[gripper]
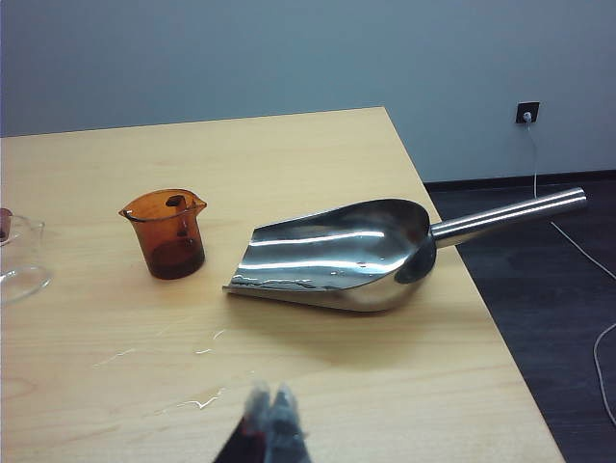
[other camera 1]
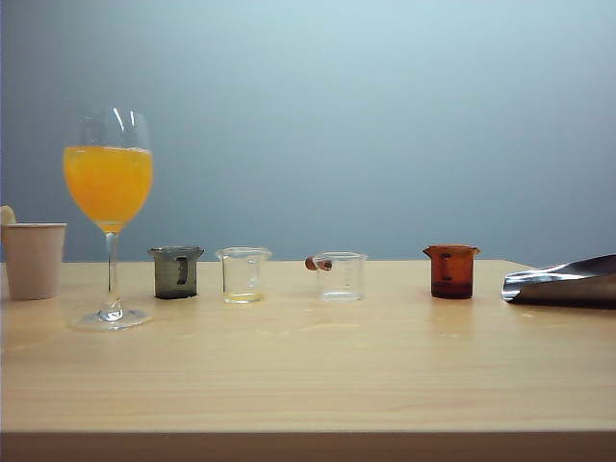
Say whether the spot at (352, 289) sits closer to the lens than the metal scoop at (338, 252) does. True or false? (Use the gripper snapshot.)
True.
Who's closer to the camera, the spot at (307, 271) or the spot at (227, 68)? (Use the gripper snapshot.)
When the spot at (307, 271) and the spot at (227, 68) are compared by distance to the camera, the closer is the spot at (307, 271).
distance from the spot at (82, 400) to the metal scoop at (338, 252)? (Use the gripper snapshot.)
The spot at (82, 400) and the metal scoop at (338, 252) are 21.7 centimetres apart.
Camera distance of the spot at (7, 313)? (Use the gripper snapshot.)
The depth of the spot at (7, 313) is 36.2 centimetres.
